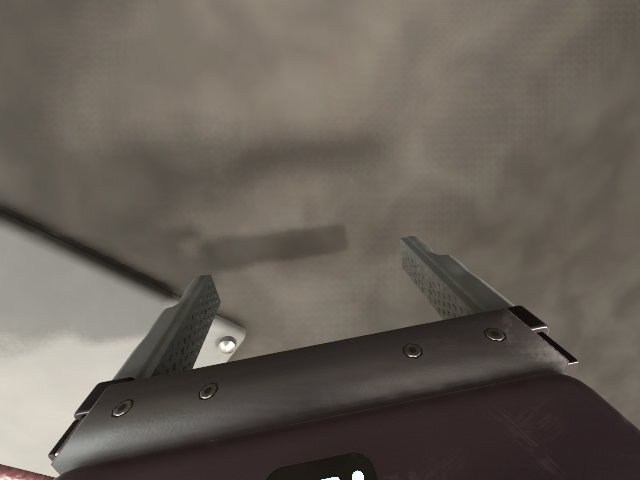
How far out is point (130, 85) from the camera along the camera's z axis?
0.491 ft

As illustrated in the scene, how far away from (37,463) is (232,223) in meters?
0.271

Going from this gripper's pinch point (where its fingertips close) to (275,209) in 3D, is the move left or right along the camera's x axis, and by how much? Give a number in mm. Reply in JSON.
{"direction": "left", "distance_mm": 23}

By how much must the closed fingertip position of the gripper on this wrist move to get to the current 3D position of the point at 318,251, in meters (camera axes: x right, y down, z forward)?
(0.005, -0.010, 0.035)

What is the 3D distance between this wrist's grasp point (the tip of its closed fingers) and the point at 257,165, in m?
0.073

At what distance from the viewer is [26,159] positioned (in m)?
0.158

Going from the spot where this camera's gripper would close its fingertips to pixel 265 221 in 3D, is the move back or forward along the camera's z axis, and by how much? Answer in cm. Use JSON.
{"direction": "forward", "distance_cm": 2.3}

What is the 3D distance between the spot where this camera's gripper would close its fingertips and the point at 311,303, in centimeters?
6.0

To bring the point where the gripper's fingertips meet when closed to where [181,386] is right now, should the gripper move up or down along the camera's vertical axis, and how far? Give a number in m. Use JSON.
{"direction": "down", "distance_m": 0.019}

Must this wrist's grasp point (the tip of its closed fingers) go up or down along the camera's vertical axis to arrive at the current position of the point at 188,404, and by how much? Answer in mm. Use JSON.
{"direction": "down", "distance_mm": 20}

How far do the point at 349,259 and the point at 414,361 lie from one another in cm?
13.9

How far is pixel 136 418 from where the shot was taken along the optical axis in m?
0.062

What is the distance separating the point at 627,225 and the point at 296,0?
0.941 ft

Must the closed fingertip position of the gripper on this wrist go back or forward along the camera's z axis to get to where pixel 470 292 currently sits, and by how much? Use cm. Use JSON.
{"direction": "back", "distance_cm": 6.0}

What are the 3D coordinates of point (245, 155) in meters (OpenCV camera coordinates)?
(-0.046, -0.052, 0.169)

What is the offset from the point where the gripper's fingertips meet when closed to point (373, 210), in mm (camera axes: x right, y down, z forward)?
(44, -39, 27)

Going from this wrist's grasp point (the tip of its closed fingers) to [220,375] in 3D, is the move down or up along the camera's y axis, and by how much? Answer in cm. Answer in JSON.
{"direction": "down", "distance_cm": 1.6}

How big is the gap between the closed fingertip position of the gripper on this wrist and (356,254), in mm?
52

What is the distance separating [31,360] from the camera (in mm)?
192

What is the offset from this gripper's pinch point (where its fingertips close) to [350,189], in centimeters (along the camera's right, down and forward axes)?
(2.7, -5.2, 2.0)
